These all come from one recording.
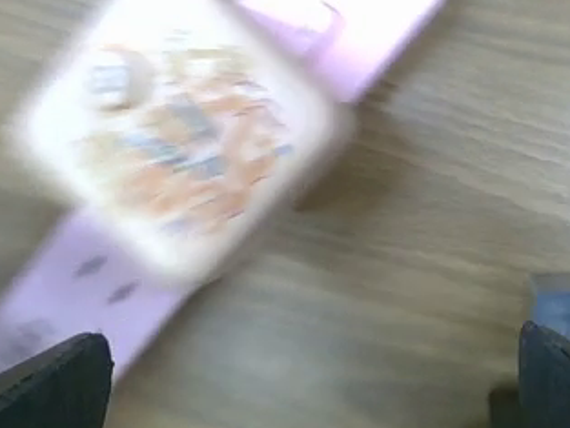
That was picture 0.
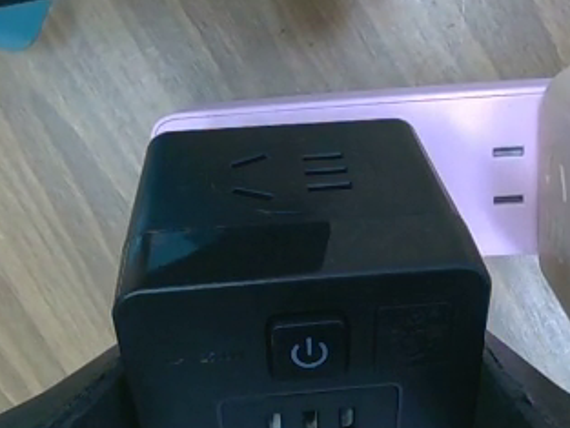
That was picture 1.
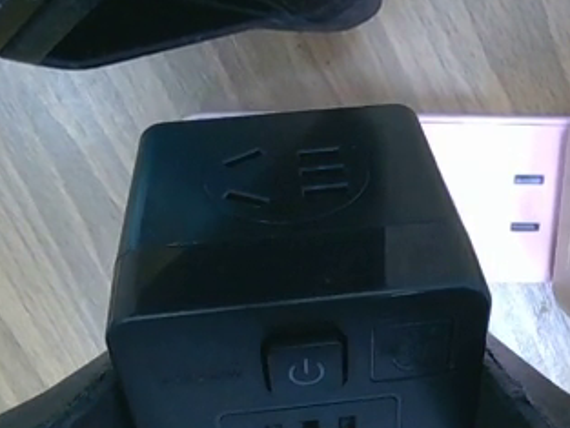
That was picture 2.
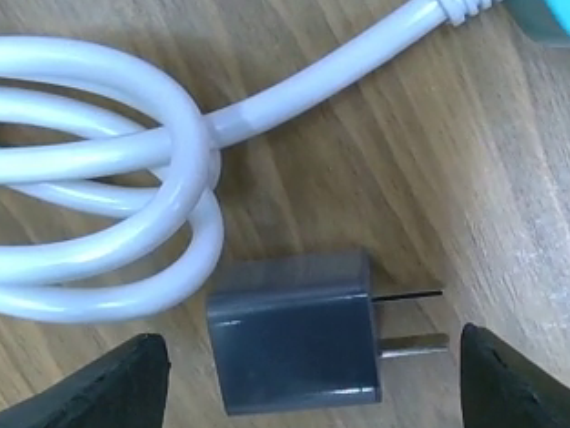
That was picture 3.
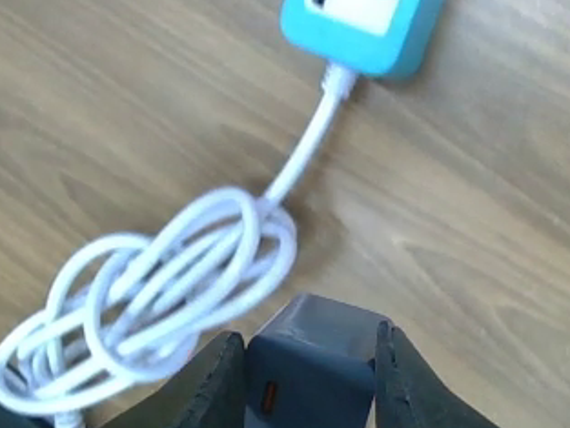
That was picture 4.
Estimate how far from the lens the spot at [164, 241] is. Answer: 306mm
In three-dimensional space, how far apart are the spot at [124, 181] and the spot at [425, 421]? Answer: 275mm
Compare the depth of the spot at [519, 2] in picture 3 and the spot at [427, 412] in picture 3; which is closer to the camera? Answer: the spot at [519, 2] in picture 3
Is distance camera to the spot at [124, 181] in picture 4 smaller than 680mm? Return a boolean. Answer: true
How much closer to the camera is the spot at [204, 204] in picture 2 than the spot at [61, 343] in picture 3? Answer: 57mm
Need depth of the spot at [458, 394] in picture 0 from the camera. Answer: 228mm
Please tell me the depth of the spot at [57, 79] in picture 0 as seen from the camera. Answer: 157mm
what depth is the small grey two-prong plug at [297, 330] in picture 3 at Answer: 144mm
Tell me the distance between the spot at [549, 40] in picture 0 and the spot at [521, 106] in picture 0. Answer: 21mm
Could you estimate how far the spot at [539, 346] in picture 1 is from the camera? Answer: 214mm
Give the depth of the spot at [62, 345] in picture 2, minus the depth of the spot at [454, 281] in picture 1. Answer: 120mm
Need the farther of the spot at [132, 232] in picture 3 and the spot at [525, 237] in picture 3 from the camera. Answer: the spot at [525, 237] in picture 3
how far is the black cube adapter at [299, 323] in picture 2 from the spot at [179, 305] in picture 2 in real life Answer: 18mm
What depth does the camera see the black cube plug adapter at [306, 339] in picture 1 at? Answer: 112mm
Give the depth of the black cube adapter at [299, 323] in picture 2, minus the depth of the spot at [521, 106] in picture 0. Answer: -109mm
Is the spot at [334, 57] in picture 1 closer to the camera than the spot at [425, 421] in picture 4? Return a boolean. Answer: false
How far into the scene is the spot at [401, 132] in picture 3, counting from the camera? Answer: 157mm
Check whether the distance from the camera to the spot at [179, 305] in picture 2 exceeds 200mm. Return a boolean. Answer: false
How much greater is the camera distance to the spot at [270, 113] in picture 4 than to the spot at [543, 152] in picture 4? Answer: 45mm
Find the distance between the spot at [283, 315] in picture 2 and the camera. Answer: 108mm
